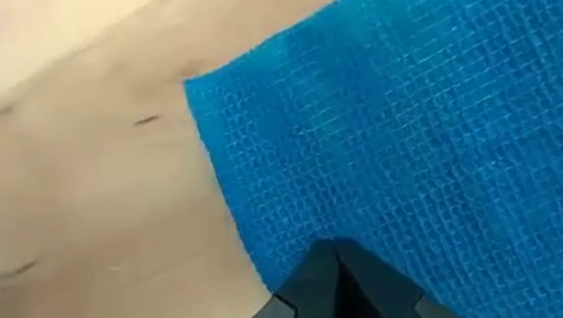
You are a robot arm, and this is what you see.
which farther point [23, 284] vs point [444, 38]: point [23, 284]
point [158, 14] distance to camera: 114 millimeters
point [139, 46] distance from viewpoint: 116 millimeters
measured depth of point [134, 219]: 124 millimeters
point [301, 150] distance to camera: 106 millimeters
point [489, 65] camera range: 96 millimeters
